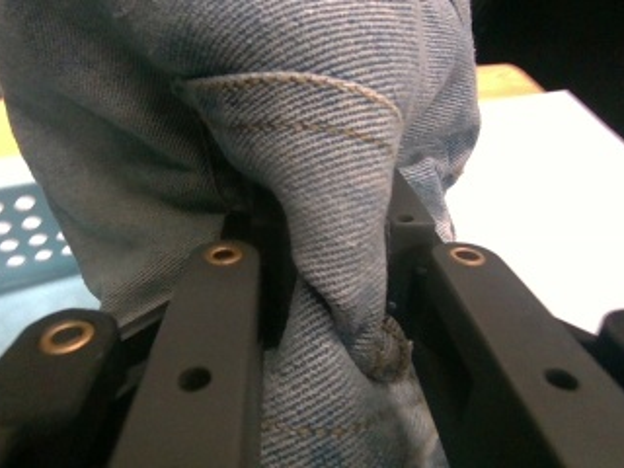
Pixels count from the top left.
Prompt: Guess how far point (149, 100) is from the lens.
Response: 9.2 cm

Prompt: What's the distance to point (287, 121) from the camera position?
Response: 7.1 cm

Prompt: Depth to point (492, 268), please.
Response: 7.9 cm

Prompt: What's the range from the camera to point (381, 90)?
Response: 7.6 cm

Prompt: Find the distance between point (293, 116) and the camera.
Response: 7.1 cm

